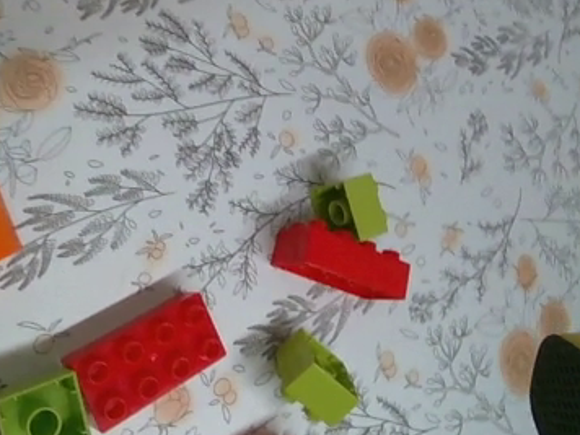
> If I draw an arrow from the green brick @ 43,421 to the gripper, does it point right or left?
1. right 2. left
1.
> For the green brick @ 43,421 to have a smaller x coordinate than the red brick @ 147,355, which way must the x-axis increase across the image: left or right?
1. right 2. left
1.
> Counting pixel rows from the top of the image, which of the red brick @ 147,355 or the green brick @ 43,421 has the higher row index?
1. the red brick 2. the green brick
2.
